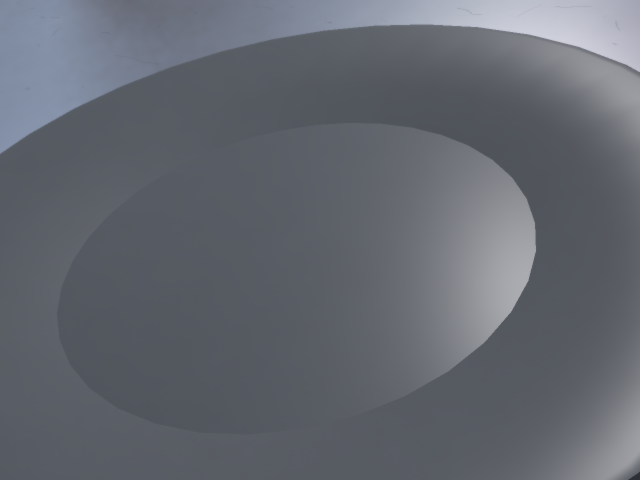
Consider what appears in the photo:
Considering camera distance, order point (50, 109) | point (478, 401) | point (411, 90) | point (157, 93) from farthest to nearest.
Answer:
point (50, 109)
point (157, 93)
point (411, 90)
point (478, 401)

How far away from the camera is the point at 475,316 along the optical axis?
213 millimetres

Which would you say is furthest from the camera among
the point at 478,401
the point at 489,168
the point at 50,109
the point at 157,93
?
the point at 50,109

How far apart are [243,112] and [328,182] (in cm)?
6.5

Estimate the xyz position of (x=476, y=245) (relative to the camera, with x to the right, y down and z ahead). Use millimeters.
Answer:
(47, 2, 237)

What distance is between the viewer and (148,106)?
0.331 metres

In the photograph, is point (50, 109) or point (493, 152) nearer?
point (493, 152)

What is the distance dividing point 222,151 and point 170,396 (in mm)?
126

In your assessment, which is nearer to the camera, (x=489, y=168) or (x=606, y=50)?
(x=489, y=168)

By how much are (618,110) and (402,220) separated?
0.264 ft

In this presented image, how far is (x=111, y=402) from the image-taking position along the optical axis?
213mm

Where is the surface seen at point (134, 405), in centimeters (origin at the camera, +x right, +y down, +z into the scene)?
(-4.9, 4.4, 21.0)

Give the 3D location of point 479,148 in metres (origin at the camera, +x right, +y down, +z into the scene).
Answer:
(0.056, -0.032, 0.279)

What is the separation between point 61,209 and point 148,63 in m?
0.143

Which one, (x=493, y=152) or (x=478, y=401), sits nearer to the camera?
(x=478, y=401)

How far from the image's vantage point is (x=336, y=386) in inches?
7.98

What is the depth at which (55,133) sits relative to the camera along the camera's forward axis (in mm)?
319

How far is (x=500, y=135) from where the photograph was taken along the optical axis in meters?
0.278

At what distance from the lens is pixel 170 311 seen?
0.783ft

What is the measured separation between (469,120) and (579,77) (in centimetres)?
4.1

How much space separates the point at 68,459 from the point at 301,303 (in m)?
0.076

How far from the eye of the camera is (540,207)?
0.803 feet

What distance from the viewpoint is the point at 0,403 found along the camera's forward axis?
211 mm
